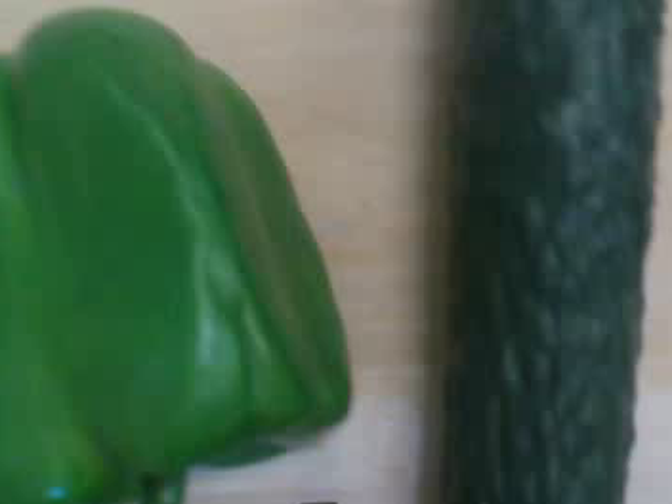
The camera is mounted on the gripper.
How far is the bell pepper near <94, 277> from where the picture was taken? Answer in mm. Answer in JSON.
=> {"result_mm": 191}
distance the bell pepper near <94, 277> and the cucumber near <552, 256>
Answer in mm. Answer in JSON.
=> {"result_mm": 77}
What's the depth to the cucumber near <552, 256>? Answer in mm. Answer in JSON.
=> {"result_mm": 197}
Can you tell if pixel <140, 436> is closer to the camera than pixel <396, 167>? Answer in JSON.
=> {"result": true}
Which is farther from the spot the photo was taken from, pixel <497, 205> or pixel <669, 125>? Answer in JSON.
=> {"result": "pixel <669, 125>"}
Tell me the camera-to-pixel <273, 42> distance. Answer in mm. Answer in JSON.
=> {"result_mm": 245}
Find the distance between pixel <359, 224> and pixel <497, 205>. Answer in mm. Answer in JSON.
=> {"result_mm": 43}
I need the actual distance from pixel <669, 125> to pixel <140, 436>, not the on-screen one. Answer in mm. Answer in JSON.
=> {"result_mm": 124}
